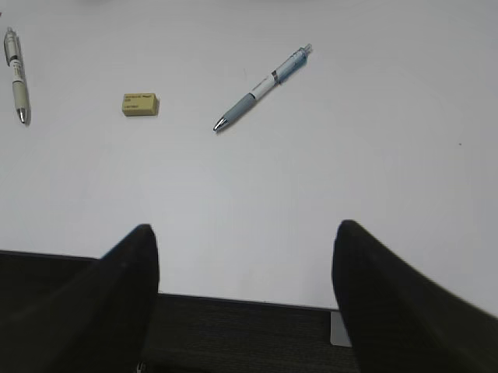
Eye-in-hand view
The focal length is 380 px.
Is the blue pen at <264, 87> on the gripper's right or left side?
Hmm, right.

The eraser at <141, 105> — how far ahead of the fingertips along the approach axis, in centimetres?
28.1 centimetres along the approach axis.

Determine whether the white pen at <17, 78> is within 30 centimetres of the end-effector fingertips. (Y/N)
N

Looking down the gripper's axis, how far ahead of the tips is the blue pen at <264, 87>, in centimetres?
The blue pen at <264, 87> is 29.0 centimetres ahead.

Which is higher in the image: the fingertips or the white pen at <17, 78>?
The white pen at <17, 78> is higher in the image.

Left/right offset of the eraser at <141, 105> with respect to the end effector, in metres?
0.101 metres to the left to line up with the eraser at <141, 105>.

